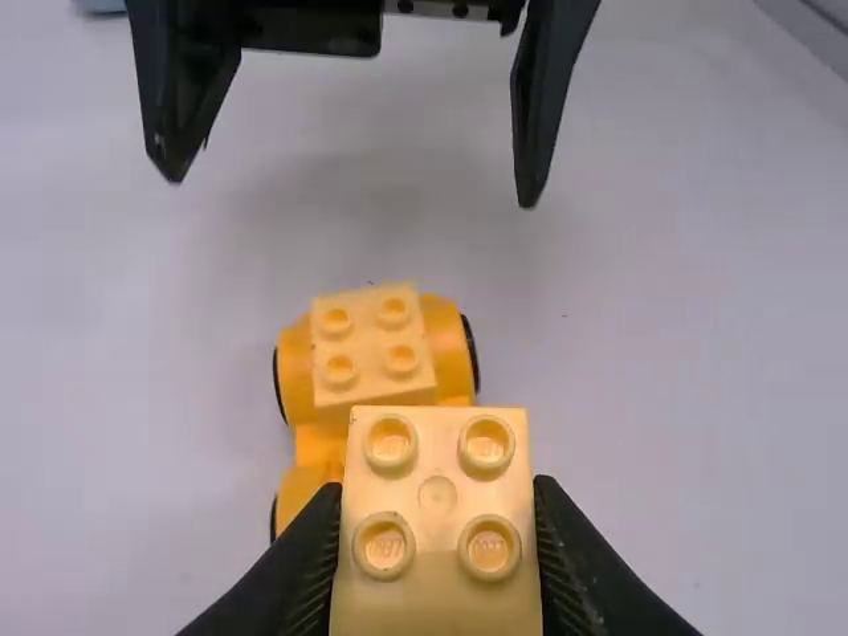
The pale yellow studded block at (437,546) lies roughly 1.5 centimetres from the fingertips.
